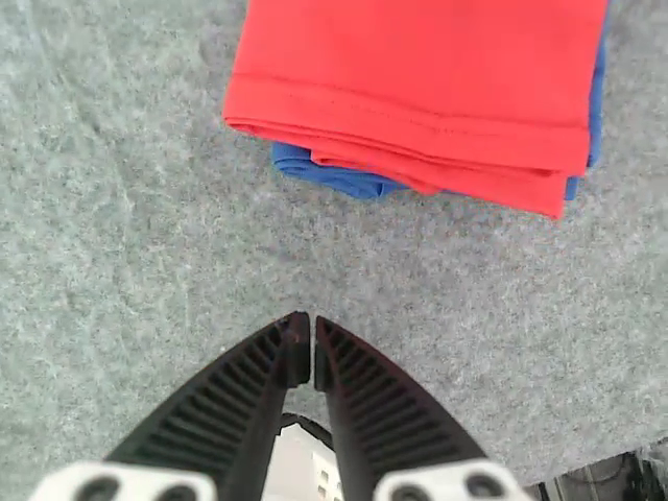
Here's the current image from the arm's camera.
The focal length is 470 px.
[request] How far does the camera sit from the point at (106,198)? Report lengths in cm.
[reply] 23.4
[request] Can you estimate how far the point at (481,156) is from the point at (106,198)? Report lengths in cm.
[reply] 17.6
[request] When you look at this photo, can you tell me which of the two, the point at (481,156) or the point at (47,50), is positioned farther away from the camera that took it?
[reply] point at (47,50)
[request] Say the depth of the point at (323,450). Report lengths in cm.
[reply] 25.2
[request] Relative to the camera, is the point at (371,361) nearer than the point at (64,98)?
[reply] yes
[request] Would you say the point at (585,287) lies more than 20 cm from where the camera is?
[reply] yes
